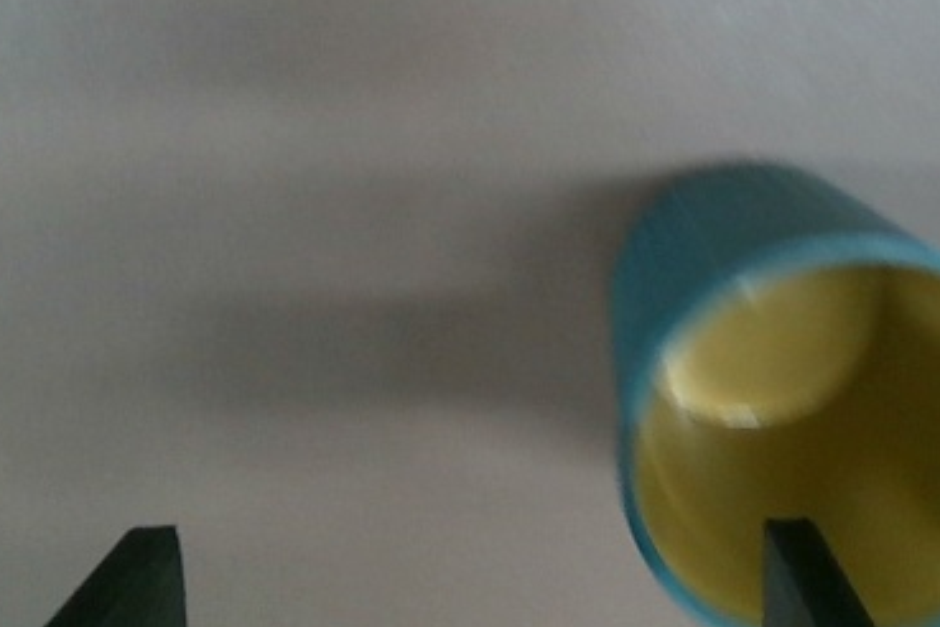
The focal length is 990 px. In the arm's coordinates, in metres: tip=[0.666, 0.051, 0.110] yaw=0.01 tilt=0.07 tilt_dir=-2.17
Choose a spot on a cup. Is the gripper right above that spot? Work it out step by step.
Cup: pixel (839, 421)
Where the gripper would land: (511, 333)
Offset right in the image ≈ 0.087 m
Offset up in the image ≈ -0.021 m
Image right, in the arm's axes = (cos(yaw), sin(yaw)) = (cos(0.01), sin(0.01)) = (1.000, 0.010)
Image up, in the arm's axes = (-sin(yaw), cos(yaw)) = (-0.010, 1.000)
Move = offset right × image right + offset up × image up = 0.087 × (1.000, 0.010) + (-0.021) × (-0.010, 1.000) = (0.087, -0.020) m
Goal = tip + move = (0.666, 0.051) + (0.087, -0.020) = (0.753, 0.031) m
Distance to move = √(0.087² + (-0.020)²) = 0.089 m
Lined up (within 0.02 m)? 0.089 ≥ 0.02, so no
